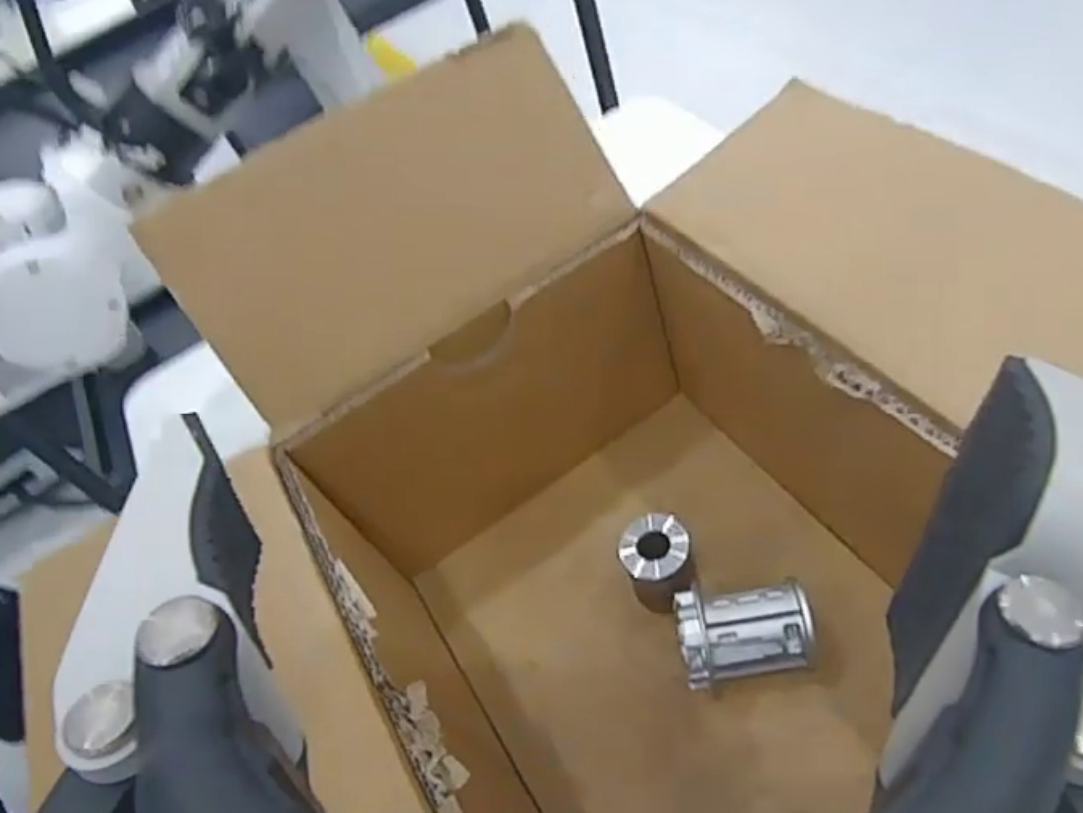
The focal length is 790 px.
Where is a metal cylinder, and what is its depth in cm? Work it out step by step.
Position in the image: (739, 635)
Endpoints: (679, 642), (811, 621)
Size in the image = √((811 − 679)² + (642 − 621)²) = 134 px
Physical size ≈ 6.6 cm
Distance from the camera = focal length × physical size / size in the image = 790 × 6.6 / 134 = 38.9 cm
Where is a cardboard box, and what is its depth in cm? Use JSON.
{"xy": [490, 363], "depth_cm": 43.5}
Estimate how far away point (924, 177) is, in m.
0.37
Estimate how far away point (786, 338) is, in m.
0.37
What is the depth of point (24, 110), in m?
0.83
